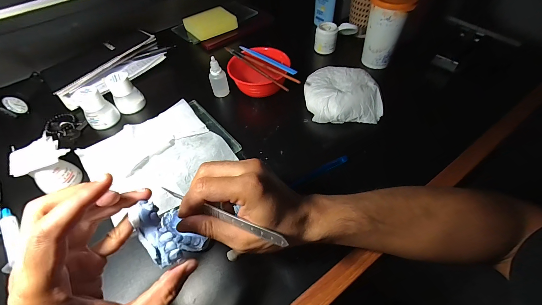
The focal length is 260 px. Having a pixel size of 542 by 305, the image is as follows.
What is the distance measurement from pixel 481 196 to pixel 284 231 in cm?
22.3

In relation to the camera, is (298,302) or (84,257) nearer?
(84,257)

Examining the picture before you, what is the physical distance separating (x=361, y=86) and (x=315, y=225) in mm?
269

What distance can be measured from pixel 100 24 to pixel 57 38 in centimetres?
8.9

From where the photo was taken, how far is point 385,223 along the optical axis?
0.257 m

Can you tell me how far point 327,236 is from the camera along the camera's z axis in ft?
0.828

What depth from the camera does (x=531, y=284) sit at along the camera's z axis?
0.249m

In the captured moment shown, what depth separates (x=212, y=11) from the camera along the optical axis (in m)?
0.600

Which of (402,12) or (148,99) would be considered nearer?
(402,12)

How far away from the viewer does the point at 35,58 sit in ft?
1.758

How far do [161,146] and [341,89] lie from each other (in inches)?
12.00

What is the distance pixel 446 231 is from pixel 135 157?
1.342 feet

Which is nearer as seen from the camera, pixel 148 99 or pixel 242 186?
pixel 242 186

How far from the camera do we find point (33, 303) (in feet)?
0.510

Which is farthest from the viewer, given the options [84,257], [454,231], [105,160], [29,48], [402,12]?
[29,48]

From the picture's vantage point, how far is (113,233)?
0.728ft

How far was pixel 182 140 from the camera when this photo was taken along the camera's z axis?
1.289 ft

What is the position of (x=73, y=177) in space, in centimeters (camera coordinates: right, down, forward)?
(-28.6, 3.6, 37.2)

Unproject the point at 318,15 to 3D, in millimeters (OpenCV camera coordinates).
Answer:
(111, -324, 602)

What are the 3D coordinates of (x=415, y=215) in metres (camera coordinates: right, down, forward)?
(0.147, 0.064, 0.261)

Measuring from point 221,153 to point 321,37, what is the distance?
13.13 inches

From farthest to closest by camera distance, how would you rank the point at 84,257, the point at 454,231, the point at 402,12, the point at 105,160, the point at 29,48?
the point at 29,48 > the point at 402,12 > the point at 105,160 > the point at 454,231 > the point at 84,257

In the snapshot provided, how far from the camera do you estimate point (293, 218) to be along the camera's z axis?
9.53 inches
